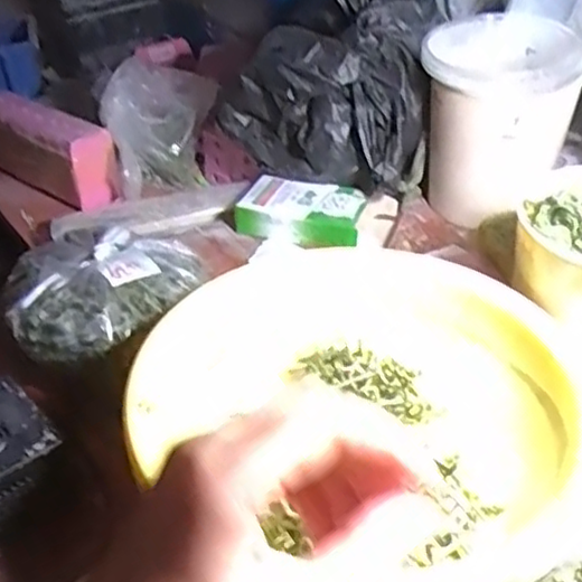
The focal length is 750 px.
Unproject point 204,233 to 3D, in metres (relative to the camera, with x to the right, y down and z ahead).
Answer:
(-0.074, -0.049, 0.643)

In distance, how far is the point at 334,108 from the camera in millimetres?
612

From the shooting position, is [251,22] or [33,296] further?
[251,22]

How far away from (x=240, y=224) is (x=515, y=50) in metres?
0.264

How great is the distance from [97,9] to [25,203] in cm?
26.1

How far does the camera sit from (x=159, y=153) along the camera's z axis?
2.243 ft

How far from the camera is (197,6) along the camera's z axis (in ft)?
2.948

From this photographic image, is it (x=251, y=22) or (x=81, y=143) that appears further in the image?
(x=251, y=22)

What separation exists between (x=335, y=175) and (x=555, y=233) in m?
0.243

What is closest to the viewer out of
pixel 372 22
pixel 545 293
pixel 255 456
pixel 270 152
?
pixel 255 456

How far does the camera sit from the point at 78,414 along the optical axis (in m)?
0.456

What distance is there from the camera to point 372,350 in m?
0.467

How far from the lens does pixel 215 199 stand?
67.4cm

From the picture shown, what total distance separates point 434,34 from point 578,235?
0.853ft

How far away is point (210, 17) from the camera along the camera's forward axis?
2.909ft

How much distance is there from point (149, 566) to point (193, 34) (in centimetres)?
83.7

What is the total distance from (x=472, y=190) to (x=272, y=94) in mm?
181

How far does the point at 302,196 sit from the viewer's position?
62.8 cm

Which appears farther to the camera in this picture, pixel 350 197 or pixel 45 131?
pixel 45 131

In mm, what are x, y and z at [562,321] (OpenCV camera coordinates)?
(147, 17, 409)

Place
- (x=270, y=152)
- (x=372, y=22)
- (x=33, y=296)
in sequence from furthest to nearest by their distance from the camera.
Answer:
(x=270, y=152)
(x=372, y=22)
(x=33, y=296)

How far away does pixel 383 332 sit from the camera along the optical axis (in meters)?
0.464

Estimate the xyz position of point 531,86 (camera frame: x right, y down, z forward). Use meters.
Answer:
(0.169, -0.144, 0.543)
